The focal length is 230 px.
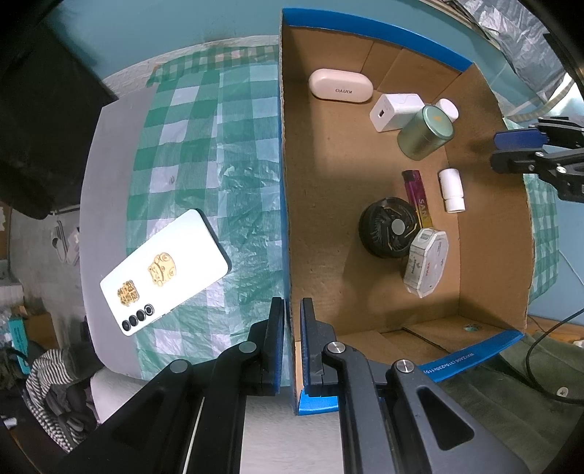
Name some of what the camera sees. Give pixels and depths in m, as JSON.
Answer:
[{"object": "white phone", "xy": [164, 272], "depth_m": 0.200}, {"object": "fan", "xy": [388, 231], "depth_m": 0.190}, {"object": "white earbud case", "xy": [339, 85], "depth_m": 0.194}, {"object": "green tin", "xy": [425, 132], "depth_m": 0.171}, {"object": "white charger", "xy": [394, 111], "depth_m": 0.177}, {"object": "white jar", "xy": [448, 109], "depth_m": 0.171}]

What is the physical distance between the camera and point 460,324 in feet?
0.61

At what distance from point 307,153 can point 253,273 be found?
0.434 ft

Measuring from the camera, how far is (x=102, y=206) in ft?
0.66

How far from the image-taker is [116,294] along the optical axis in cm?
19.3

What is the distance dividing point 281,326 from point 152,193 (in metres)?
0.21

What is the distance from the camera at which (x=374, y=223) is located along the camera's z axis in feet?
0.63

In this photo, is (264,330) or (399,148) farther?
(399,148)

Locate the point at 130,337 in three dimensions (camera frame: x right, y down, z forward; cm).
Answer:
(-18.7, 10.8, 19.6)

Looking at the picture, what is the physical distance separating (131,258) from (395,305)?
0.948 ft

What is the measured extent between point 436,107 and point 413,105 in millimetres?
27

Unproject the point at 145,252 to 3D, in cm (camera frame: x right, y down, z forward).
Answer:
(-15.2, 0.7, 20.0)

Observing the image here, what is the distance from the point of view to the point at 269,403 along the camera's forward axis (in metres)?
0.20

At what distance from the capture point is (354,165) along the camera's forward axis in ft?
0.72

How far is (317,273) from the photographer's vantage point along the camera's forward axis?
21.1cm

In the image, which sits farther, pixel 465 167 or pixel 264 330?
pixel 465 167

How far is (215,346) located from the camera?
20.4 centimetres

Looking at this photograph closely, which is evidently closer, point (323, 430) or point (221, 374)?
point (221, 374)
